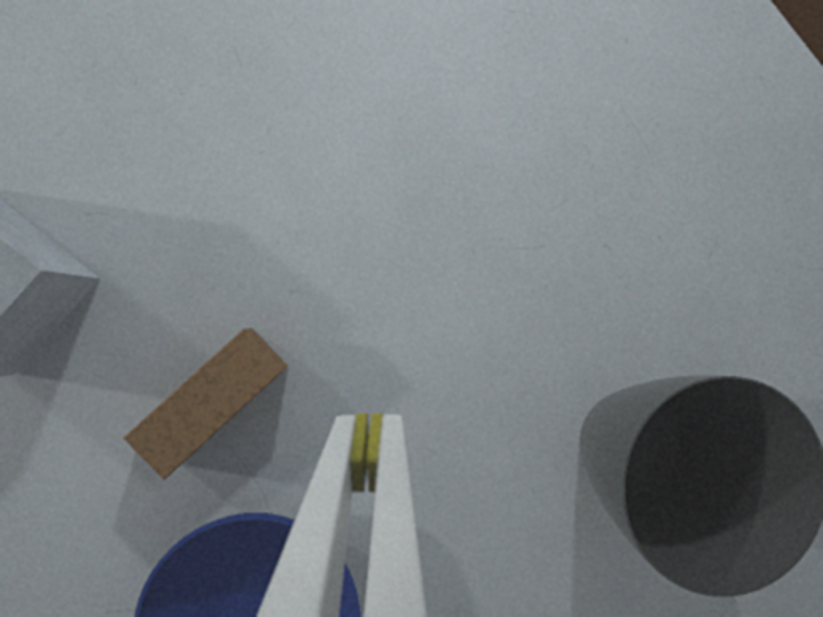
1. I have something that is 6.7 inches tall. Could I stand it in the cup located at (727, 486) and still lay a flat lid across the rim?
no
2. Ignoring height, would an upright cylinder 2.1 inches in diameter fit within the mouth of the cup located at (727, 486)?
yes
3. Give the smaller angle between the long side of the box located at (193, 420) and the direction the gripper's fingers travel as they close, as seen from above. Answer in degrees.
around 42 degrees
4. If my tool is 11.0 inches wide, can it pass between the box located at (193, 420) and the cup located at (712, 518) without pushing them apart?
no
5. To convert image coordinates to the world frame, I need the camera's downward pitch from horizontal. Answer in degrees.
around 84 degrees
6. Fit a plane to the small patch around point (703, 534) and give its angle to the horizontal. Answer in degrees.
around 79 degrees
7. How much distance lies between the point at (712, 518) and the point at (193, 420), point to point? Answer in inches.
around 10.6 inches
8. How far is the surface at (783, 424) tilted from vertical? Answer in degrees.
around 6 degrees
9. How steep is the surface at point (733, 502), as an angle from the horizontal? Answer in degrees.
around 78 degrees
